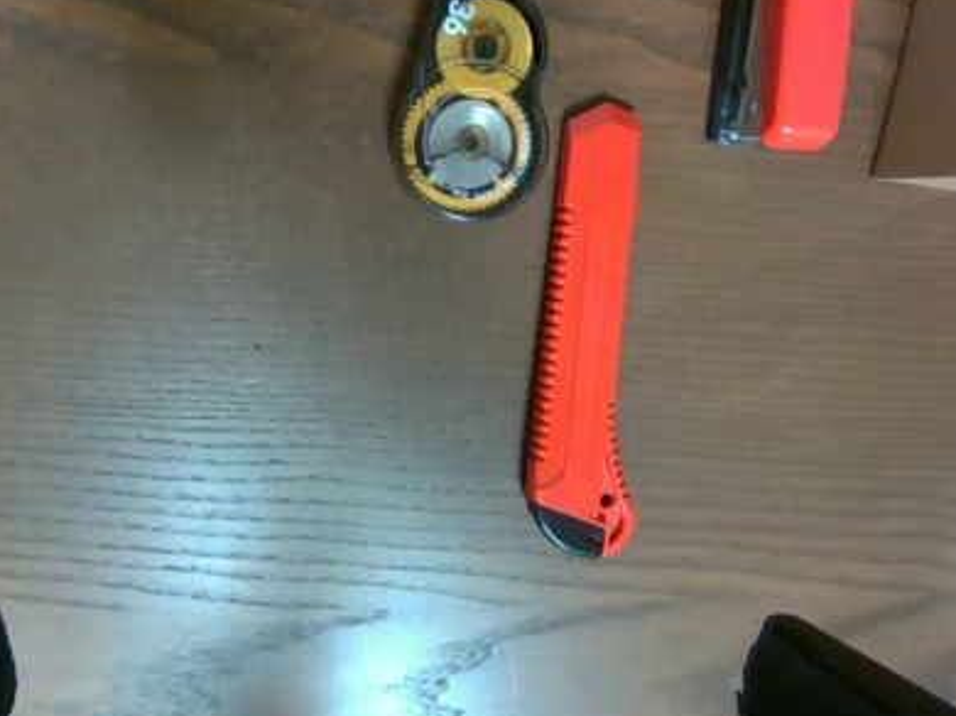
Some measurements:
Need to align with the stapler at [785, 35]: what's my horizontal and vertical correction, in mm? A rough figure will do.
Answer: Right 114 mm; up 60 mm.
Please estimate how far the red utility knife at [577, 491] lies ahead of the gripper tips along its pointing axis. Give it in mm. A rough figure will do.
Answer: Approximately 150 mm.
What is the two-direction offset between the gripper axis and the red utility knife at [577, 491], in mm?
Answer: Right 68 mm; down 80 mm.
